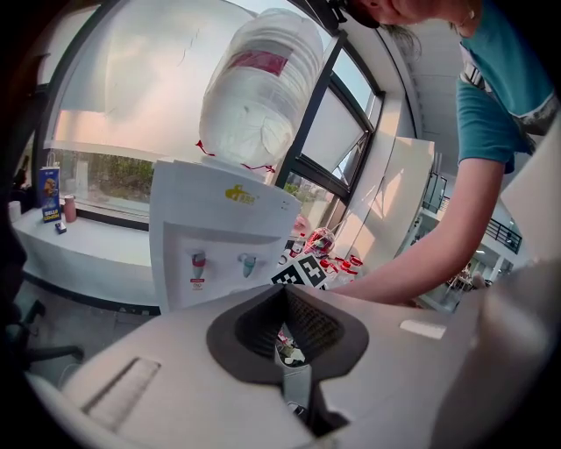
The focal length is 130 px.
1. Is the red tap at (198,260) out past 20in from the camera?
no
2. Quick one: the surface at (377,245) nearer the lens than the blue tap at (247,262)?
no
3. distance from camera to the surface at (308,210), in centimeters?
144.0cm
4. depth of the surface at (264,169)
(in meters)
0.304m
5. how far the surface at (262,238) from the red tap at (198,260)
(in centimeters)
13.8cm
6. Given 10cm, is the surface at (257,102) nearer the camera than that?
no
